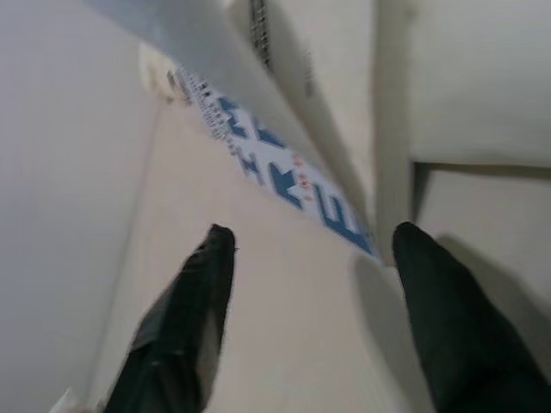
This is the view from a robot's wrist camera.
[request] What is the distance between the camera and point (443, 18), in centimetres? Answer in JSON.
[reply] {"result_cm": 8.9}
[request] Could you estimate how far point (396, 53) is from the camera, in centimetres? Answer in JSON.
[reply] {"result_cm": 10.6}
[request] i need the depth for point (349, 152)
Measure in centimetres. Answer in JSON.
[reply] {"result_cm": 13.0}
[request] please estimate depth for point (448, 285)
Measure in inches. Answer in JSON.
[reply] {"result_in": 3.0}
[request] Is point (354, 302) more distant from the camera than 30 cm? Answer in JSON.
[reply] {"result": false}
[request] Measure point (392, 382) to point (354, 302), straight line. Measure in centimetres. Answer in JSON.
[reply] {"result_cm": 3.4}
